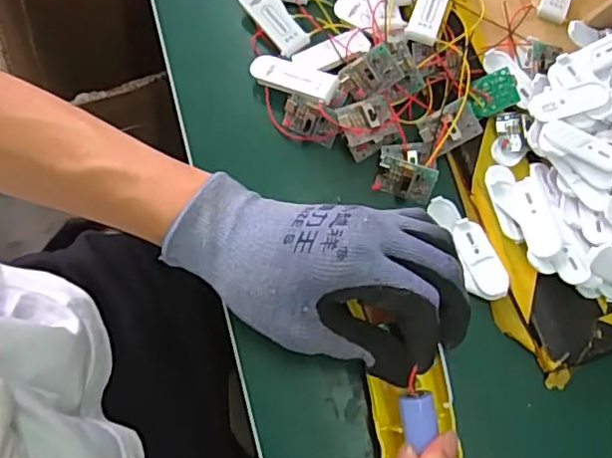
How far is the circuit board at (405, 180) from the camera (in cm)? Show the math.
Edge pixels: (378, 165), (436, 184)
Real size: about 3.8 cm
Size in pixels = sqrt((436 - 378)^2 + (184 - 165)^2) = 61 px
Focal length: about 610 px
Distance from the camera = focal length * real size / size in pixels = 610 * 3.8 / 61 = 38.0 cm
